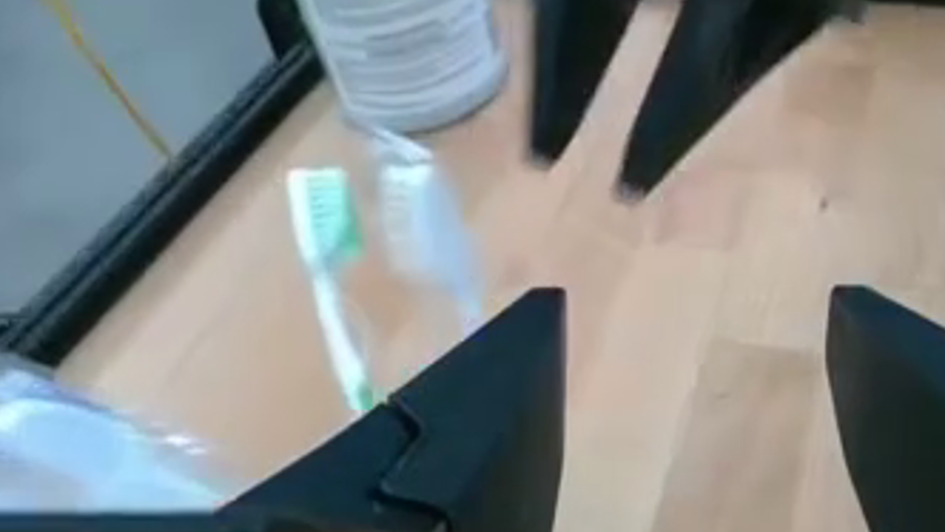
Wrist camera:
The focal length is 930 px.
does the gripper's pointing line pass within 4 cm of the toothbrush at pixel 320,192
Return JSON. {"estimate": false}
